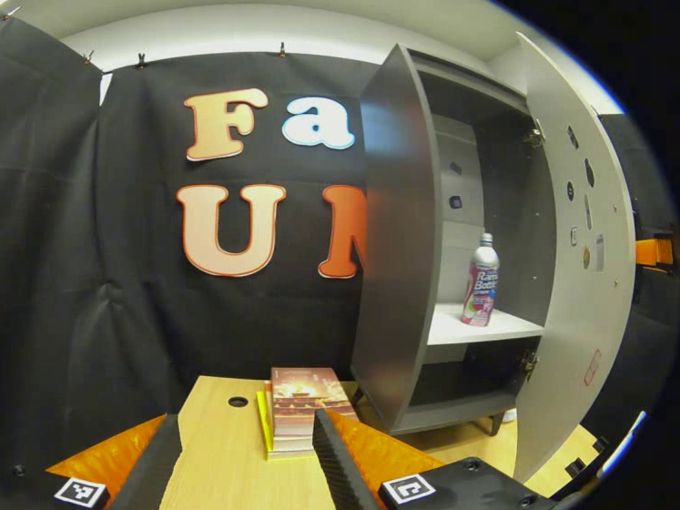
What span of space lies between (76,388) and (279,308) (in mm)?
705

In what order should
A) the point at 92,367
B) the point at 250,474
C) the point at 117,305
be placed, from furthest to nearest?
the point at 117,305 > the point at 92,367 > the point at 250,474

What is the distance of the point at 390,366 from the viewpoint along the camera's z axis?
53.2 centimetres

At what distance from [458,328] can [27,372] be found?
39.50 inches

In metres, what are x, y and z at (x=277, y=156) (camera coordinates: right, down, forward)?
(-0.177, -0.359, 0.864)

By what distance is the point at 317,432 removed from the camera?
0.128m

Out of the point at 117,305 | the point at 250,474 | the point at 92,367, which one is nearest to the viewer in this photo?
the point at 250,474

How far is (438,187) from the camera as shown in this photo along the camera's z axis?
1.421 feet

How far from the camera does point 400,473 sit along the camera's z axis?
3.14 inches

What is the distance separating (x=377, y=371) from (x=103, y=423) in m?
0.870

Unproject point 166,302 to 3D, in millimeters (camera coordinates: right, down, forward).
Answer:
(-561, 173, 812)

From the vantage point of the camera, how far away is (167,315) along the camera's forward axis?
32.09 inches

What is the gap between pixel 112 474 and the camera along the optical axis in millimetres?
49

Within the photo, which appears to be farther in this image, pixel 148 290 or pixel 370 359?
pixel 148 290

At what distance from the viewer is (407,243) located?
528mm

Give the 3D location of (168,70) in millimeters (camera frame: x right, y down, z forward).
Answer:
(-542, -839, 761)

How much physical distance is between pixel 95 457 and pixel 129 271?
2.947 ft

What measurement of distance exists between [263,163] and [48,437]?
1161 mm

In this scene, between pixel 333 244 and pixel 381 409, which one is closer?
pixel 381 409

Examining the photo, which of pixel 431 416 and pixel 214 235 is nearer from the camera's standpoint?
pixel 431 416

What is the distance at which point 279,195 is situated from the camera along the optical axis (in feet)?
2.818

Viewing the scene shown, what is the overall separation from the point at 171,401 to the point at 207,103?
1.270 m

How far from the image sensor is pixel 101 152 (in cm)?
65.5
